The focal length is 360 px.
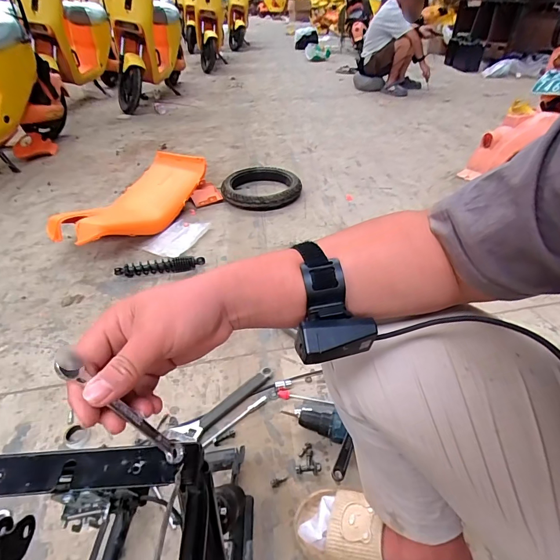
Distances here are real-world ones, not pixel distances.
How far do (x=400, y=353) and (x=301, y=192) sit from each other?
4.440ft

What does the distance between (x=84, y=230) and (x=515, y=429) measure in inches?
46.66

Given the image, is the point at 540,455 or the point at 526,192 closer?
the point at 526,192

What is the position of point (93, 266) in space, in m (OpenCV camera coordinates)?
(-0.634, -0.046, 1.223)

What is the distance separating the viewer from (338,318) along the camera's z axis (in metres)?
0.317

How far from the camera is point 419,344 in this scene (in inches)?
13.96

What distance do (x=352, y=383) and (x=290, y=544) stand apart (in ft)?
1.380

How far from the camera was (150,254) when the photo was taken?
1.253m

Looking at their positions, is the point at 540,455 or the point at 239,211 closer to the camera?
the point at 540,455

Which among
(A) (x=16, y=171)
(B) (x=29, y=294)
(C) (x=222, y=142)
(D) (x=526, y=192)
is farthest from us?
(C) (x=222, y=142)

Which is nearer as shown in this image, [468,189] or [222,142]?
[468,189]

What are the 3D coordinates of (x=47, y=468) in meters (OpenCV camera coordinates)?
(-0.189, 0.153, 0.292)

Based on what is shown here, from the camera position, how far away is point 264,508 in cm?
65.5

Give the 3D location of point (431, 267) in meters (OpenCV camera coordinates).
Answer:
(0.137, -0.011, 0.327)

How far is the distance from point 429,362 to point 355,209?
4.177 feet

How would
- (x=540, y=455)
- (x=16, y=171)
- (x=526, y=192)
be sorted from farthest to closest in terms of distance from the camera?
(x=16, y=171)
(x=540, y=455)
(x=526, y=192)

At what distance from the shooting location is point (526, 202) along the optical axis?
0.871 ft

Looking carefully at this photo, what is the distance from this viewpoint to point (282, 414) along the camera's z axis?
0.795 m

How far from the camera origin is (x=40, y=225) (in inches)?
55.18

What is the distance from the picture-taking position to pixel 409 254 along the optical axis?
32.6 cm

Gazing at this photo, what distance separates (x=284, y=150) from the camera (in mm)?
2056

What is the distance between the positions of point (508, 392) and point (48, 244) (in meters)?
1.440

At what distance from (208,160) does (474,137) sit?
158.7cm
